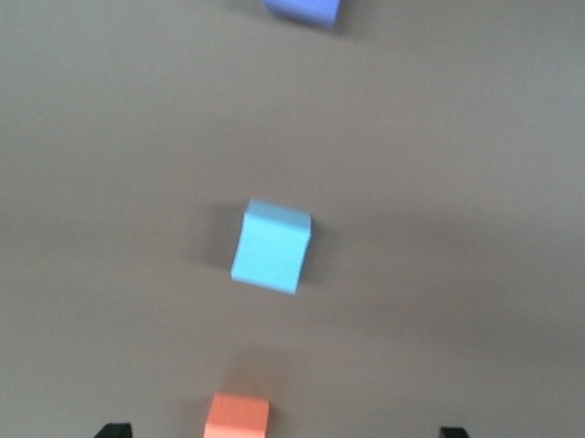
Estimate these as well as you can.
- i need the depth for the point at (264, 37)
Use a full sentence.
- The point at (264, 37) is at a depth of 47.9 cm.
- Where in the image can you see a blue block?
- (271, 248)
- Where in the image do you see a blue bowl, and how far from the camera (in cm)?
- This image doesn't seem to have a blue bowl in it.
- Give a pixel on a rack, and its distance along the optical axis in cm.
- I can't spot any rack.
